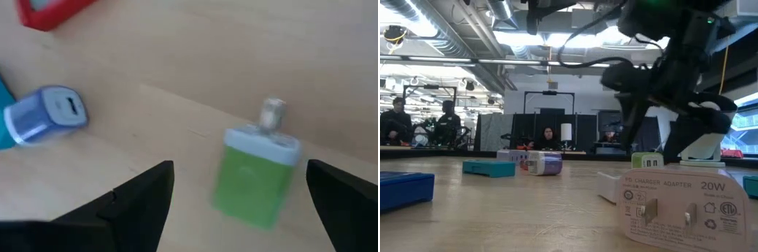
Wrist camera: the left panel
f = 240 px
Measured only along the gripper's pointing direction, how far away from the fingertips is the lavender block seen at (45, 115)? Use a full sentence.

Along the gripper's pointing direction, the lavender block seen at (45, 115) lies ahead of the fingertips by 39 mm.

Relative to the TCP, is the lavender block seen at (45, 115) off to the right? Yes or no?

No.

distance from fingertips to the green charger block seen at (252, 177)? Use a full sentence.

The distance from the fingertips to the green charger block seen at (252, 177) is 9 mm.

